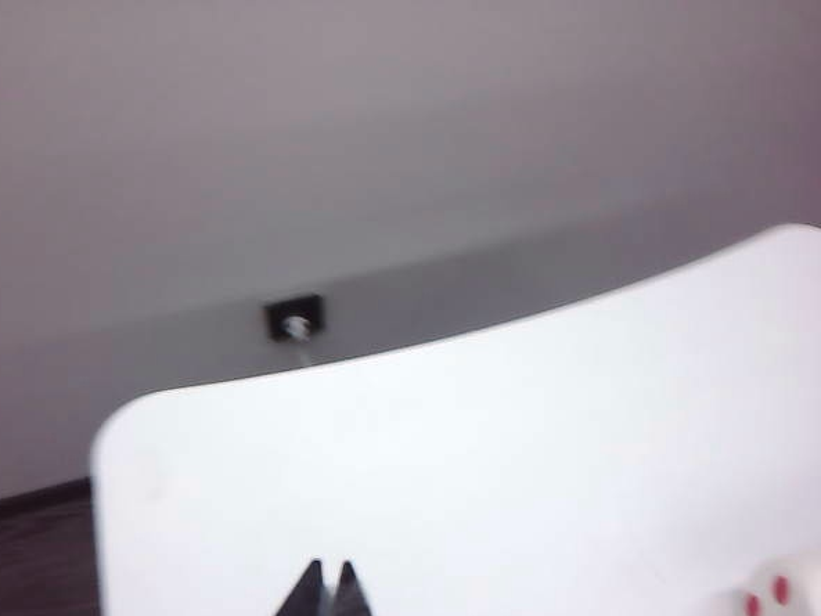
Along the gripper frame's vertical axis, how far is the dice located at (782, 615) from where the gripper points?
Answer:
22.4 centimetres down
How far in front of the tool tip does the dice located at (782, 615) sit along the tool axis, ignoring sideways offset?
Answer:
about 16.5 centimetres
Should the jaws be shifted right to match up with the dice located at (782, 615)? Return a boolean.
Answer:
true
